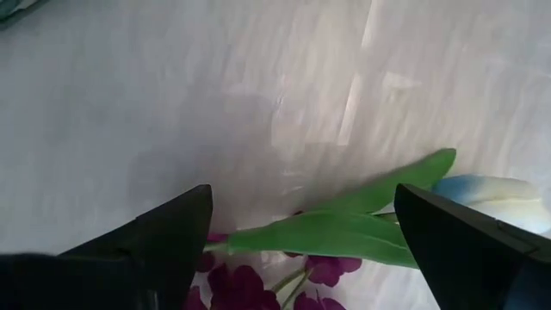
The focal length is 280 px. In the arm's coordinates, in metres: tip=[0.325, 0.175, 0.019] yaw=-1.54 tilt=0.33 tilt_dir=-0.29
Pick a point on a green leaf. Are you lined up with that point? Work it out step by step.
Green leaf: at (345, 232)
Spot straight below the gripper: (292, 192)
Gap right in the image ≈ 0.019 m
Gap up in the image ≈ -0.013 m
Image right, in the arm's axes = (cos(yaw), sin(yaw)) = (cos(-1.54), sin(-1.54)) = (0.031, -1.000)
Image up, in the arm's axes = (-sin(yaw), cos(yaw)) = (1.000, 0.031)
Move = gap right * image right + gap up * image up = 0.019 * (0.031, -1.000) + (-0.013) * (1.000, 0.031) = (-0.012, -0.019) m
Target = tip + move = (0.325, 0.175) + (-0.012, -0.019) = (0.313, 0.156) m
Length of the move = sqrt((-0.012)^2 + (-0.019)^2) = 0.022 m
Lined up (within 0.02 m)? 0.022 >= 0.02, so no
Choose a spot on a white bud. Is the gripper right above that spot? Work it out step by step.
White bud: at (491, 194)
Spot straight below the gripper: (292, 192)
Gap right in the image ≈ 0.083 m
Gap up in the image ≈ 0.001 m
Image right, in the arm's axes = (cos(yaw), sin(yaw)) = (cos(-1.54), sin(-1.54)) = (0.031, -1.000)
Image up, in the arm's axes = (-sin(yaw), cos(yaw)) = (1.000, 0.031)
Move = gap right * image right + gap up * image up = 0.083 * (0.031, -1.000) + 0.001 * (1.000, 0.031) = (0.004, -0.083) m
Target = tip + move = (0.325, 0.175) + (0.004, -0.083) = (0.329, 0.092) m
Length of the move = sqrt(0.004^2 + (-0.083)^2) = 0.083 m
Lined up (within 0.02 m)? 0.083 >= 0.02, so no
